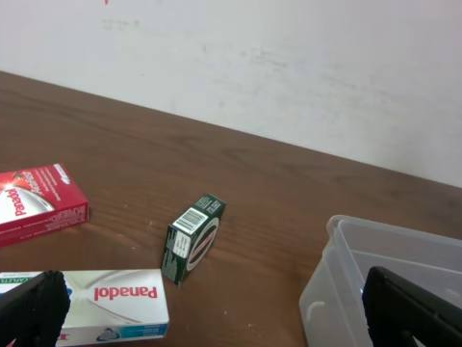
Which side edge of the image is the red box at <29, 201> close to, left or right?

left

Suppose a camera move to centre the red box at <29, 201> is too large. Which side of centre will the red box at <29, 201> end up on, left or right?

right

